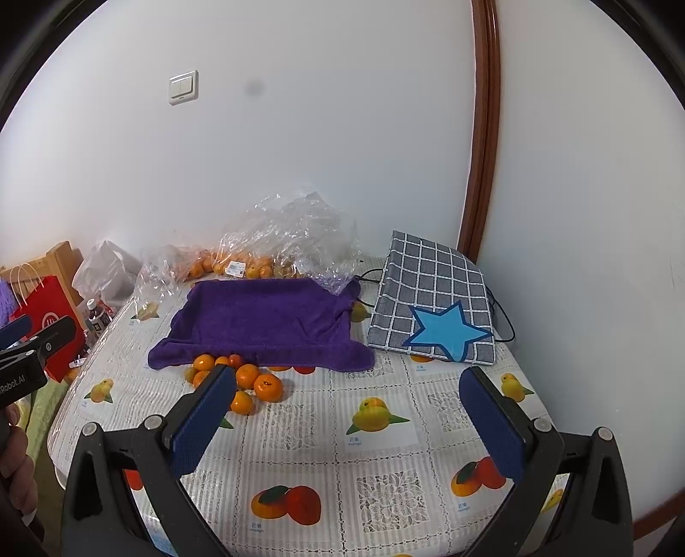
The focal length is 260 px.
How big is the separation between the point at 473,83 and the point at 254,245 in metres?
0.759

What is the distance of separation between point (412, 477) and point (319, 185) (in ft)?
2.157

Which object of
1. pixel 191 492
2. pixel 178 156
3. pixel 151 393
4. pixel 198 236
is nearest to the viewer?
pixel 191 492

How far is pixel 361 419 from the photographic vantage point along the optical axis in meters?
0.339

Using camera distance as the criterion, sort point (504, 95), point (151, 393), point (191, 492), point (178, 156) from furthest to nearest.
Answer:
point (178, 156) → point (504, 95) → point (151, 393) → point (191, 492)

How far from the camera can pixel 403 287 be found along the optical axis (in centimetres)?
54.6

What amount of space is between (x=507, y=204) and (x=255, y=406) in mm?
695

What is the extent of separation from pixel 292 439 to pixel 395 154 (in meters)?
0.665

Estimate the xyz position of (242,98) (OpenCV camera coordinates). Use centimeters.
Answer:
(-26.5, -48.4, 49.4)

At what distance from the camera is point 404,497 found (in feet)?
0.785

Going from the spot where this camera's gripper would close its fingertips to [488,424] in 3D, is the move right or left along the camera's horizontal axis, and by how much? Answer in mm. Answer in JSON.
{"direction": "right", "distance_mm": 49}

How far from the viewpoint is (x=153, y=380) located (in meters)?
0.351

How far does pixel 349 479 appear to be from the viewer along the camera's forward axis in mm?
262

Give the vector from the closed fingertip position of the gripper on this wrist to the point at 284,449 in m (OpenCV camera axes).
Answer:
(-0.082, 0.168, 0.161)

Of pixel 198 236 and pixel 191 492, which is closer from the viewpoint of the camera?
pixel 191 492

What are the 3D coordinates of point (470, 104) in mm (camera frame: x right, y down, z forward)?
(339, -513, 534)

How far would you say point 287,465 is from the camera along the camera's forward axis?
27.2cm

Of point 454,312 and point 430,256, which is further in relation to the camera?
point 430,256

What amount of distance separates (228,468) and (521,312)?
64.5cm

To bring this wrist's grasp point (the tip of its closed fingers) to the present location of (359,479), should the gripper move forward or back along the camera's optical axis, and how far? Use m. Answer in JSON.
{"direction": "forward", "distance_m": 0.133}

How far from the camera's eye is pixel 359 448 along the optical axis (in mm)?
298

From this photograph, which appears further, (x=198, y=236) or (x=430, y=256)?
(x=198, y=236)

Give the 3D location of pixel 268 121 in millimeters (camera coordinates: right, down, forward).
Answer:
(-198, -423, 541)

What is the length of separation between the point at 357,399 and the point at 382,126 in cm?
61.8

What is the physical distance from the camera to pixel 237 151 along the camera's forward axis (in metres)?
0.572

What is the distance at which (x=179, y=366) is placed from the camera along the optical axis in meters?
0.386

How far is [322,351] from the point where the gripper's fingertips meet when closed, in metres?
0.285
